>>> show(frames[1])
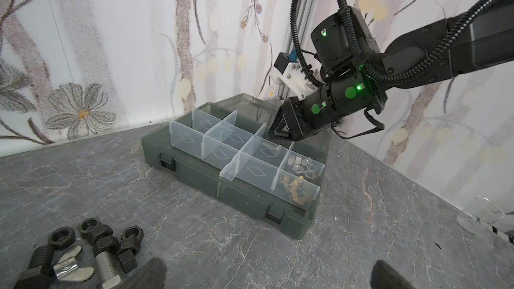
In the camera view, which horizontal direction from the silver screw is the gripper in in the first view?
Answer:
Right.
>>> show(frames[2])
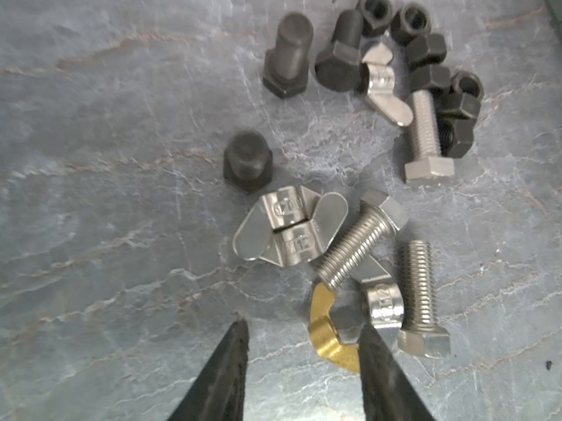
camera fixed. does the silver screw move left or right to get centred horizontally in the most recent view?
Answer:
Left.
